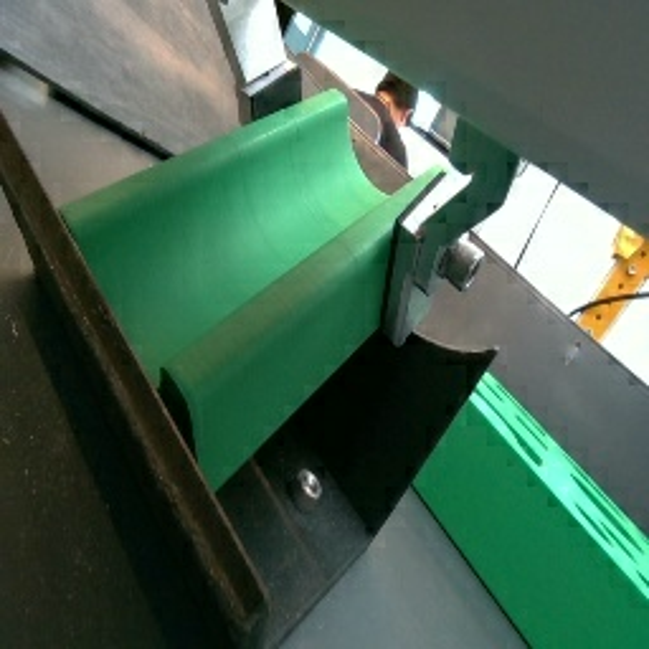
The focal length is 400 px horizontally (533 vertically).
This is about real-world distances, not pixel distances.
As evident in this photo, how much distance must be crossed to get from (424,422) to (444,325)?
1.457ft

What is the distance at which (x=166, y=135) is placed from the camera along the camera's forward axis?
33.8 cm

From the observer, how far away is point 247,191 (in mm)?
119

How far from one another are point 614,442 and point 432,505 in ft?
1.246

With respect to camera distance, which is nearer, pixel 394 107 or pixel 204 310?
pixel 204 310

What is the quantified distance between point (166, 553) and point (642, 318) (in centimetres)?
272.2

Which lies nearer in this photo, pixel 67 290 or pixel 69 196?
pixel 67 290

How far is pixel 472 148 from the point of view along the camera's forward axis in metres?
0.090

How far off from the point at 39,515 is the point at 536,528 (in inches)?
7.83

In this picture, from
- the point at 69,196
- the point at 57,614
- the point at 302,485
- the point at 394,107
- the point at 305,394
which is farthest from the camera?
the point at 394,107

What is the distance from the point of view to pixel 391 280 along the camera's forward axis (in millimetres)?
114

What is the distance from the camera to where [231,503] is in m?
0.112

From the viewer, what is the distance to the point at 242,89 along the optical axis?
0.427 ft

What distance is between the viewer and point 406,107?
182.8 centimetres

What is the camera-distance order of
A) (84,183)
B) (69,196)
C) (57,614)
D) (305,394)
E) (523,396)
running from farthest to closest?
1. (523,396)
2. (84,183)
3. (69,196)
4. (305,394)
5. (57,614)

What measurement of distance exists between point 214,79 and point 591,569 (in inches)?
16.61

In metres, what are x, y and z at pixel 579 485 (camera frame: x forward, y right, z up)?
(0.273, 0.182, -0.084)

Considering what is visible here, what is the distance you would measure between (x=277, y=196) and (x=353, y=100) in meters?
1.374

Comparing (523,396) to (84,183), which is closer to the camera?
(84,183)

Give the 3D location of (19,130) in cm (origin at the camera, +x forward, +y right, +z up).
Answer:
(19.8, -15.0, 7.3)

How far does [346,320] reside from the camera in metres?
0.106

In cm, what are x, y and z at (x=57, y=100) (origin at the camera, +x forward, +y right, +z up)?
(26.4, -17.6, 11.4)

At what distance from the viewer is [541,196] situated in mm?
2041
